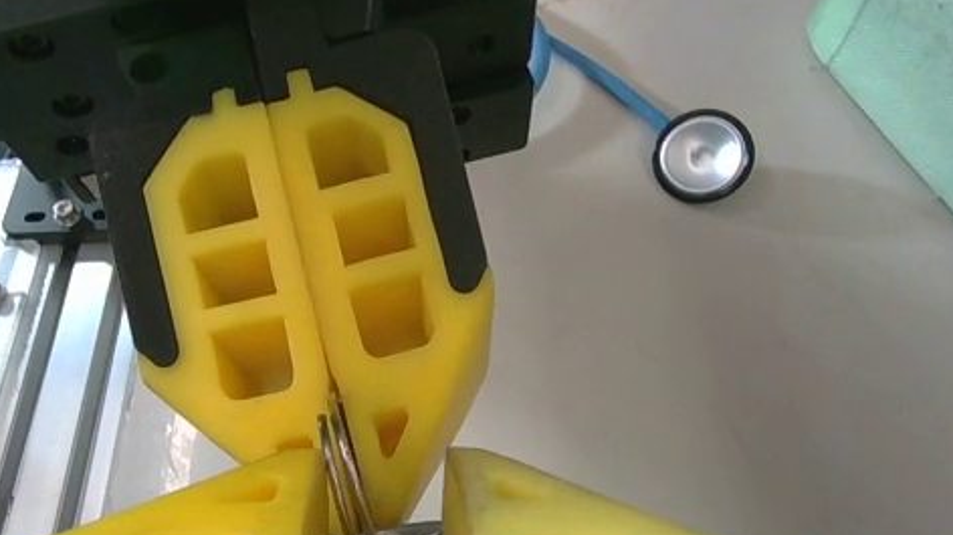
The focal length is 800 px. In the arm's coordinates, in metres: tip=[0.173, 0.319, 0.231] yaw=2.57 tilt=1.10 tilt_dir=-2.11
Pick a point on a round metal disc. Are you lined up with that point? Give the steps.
Round metal disc: at (705, 154)
Where the gripper would land if it went straight down: (390, 512)
Offset right in the image: about 0.139 m
Offset up in the image: about 0.214 m
Image right, in the arm's axes = (cos(yaw), sin(yaw)) = (cos(2.57), sin(2.57)) = (-0.841, 0.541)
Image up, in the arm's axes = (-sin(yaw), cos(yaw)) = (-0.541, -0.841)
Move = offset right * image right + offset up * image up = 0.139 * (-0.841, 0.541) + 0.214 * (-0.541, -0.841) = (-0.233, -0.105) m
New position = tip + move = (0.173, 0.319) + (-0.233, -0.105) = (-0.060, 0.214) m
Distance to move = sqrt((-0.233)^2 + (-0.105)^2) = 0.256 m
Lined up (within 0.02 m)? 0.256 >= 0.02, so no
